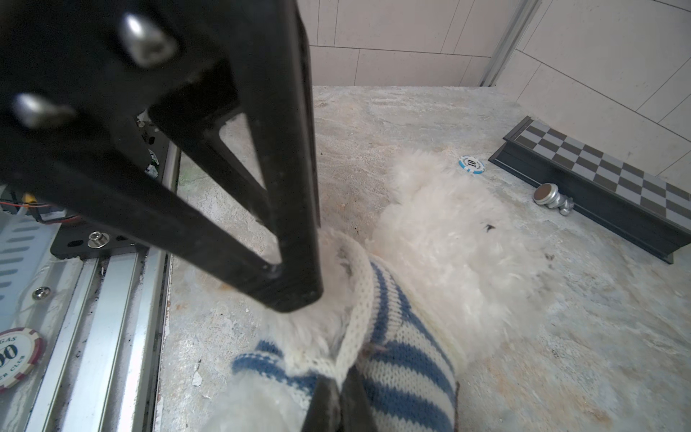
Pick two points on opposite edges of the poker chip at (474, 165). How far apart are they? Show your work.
Physical span ≈ 3.9 cm
Edge pixels: (460, 158), (483, 170)
Span in pixels = √((483 - 460)² + (170 - 158)²) = 26 px
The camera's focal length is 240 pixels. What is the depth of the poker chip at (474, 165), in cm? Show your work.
Depth = focal length × physical span / span in pixels = 240 × 3.9 / 26 = 36.0 cm
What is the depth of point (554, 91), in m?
0.534
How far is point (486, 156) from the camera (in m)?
0.409
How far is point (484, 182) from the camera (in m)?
0.362
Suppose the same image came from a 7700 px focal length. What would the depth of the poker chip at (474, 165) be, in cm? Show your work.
Depth = focal length × physical span / span in pixels = 7700 × 3.9 / 26 = 1155.0 cm
